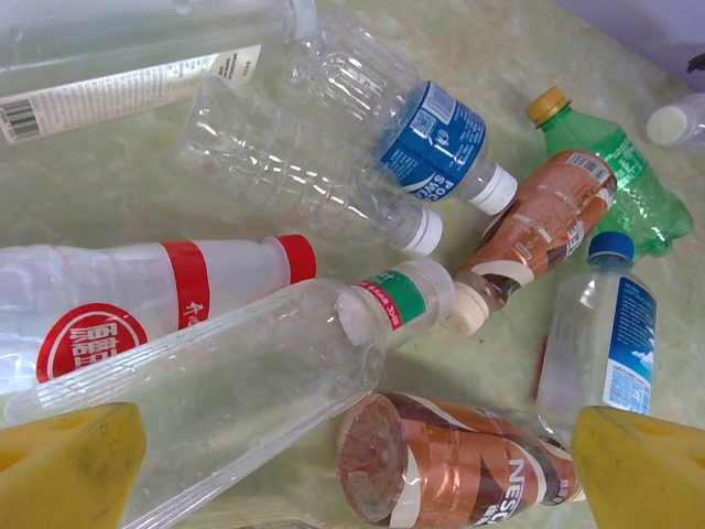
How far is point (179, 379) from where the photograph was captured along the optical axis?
145 millimetres

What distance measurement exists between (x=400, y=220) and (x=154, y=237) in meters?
0.13

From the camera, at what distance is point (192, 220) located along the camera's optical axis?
232mm

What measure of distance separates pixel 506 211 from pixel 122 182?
232 mm

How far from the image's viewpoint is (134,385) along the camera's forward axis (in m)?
0.14

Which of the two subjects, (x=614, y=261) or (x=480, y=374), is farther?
(x=614, y=261)

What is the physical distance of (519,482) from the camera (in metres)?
0.20

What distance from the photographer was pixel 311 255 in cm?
22.6

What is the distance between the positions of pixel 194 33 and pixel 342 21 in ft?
0.28

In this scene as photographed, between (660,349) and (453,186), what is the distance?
26.4 cm

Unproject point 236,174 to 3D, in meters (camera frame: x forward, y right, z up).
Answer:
(0.205, -0.055, 0.042)

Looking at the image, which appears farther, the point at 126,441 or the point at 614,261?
the point at 614,261

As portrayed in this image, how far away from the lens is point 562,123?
34.7 cm

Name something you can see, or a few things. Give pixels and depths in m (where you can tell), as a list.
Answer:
- brown Nescafe bottle (464, 467): 0.189 m
- clear green-banded bottle (252, 385)

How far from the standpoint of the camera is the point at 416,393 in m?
0.26

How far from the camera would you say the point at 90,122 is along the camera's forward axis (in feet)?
0.69

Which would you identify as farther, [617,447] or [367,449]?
[367,449]

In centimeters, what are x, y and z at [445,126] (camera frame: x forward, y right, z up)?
(24.8, 5.3, 7.9)
